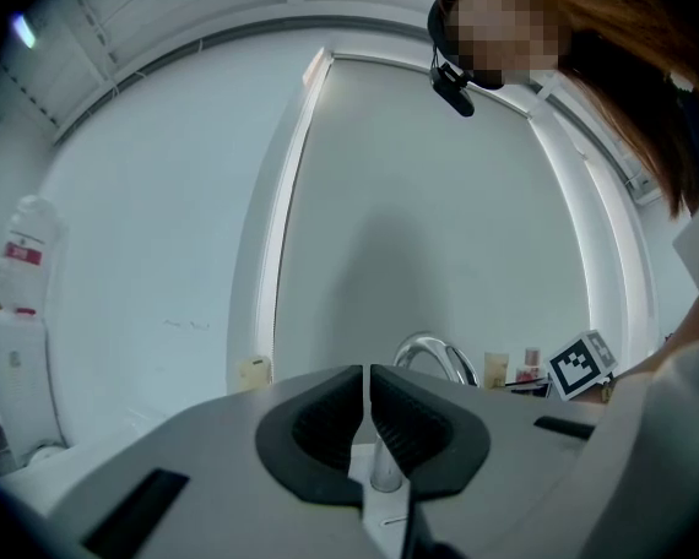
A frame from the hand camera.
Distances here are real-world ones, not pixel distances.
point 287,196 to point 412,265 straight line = 41.9 centimeters
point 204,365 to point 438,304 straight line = 57.0 centimeters
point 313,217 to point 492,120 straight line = 128.7 centimeters
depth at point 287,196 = 51.5 centimeters
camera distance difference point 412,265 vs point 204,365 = 21.4 centimeters
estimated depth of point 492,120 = 73.1 centimeters
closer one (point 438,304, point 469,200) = Point 438,304
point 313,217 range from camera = 51.7 centimeters
